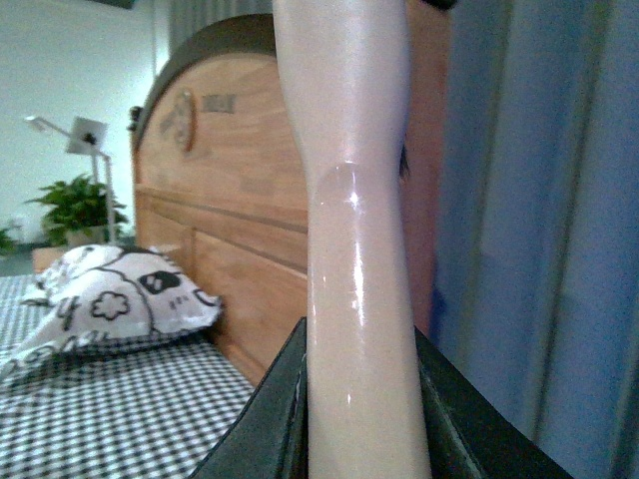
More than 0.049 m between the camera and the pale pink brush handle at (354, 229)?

yes

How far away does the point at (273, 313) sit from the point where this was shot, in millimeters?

Close to 681 mm.

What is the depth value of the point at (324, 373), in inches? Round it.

Looks like 3 in.

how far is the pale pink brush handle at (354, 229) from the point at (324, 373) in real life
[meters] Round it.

It's about 0.03 m.

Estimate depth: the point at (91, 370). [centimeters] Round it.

It's roughly 81 cm from the lens.

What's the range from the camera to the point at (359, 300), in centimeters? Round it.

8 cm.

